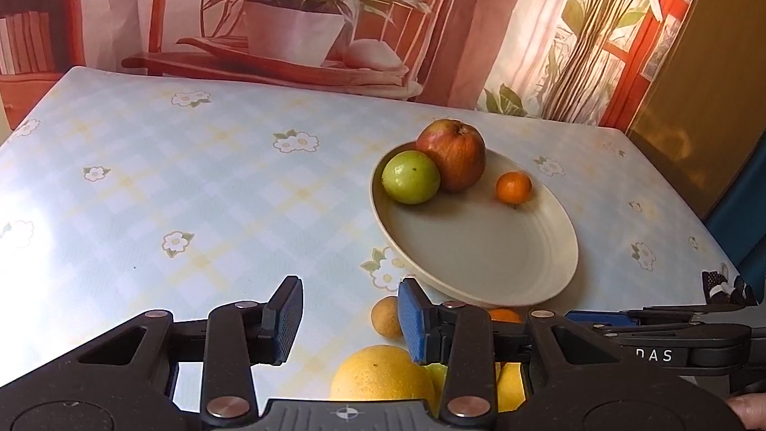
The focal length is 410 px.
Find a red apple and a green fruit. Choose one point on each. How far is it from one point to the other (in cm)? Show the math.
Red apple: pixel (454, 146), depth ~ 34.6 cm
Green fruit: pixel (412, 178), depth ~ 32.9 cm
Gap across the image ~ 5.0 cm
Depth gap = 34.6 - 32.9 = 1.7 cm
Total distance = sqrt(gap across the image**2 + depth gap**2) = sqrt(5.0**2 + 1.7**2) = 5.3 cm
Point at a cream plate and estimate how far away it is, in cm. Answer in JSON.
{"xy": [485, 252], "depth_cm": 32.8}
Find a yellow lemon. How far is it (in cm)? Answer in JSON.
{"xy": [376, 371], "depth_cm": 18.5}
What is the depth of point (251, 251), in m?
0.290
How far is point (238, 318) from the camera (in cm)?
9.4
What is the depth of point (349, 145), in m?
0.411
